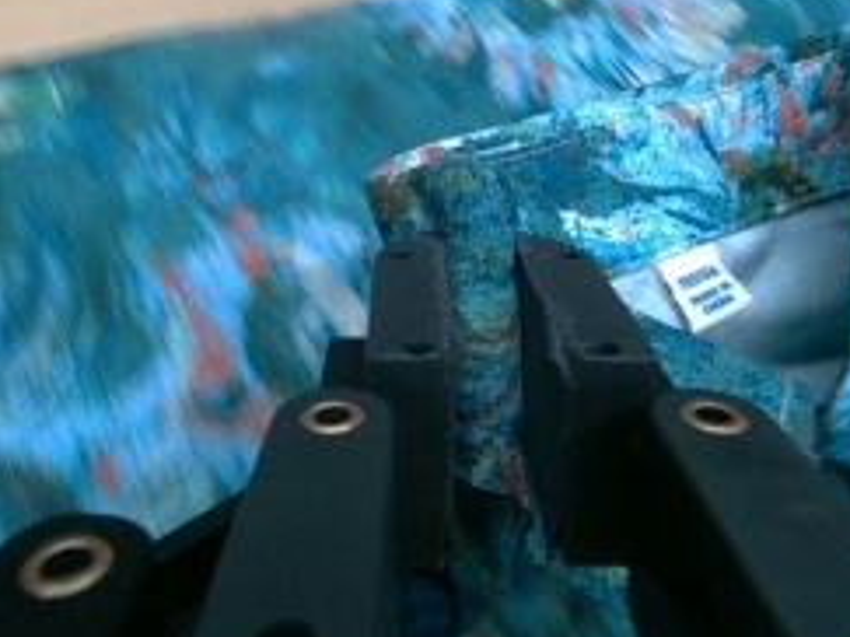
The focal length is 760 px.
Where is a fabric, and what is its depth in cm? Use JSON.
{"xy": [12, 267], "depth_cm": 16.0}
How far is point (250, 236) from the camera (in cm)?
17.8
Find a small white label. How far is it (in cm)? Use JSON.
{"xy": [708, 292], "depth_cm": 13.3}
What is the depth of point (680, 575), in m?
0.065
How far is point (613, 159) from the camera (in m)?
0.138
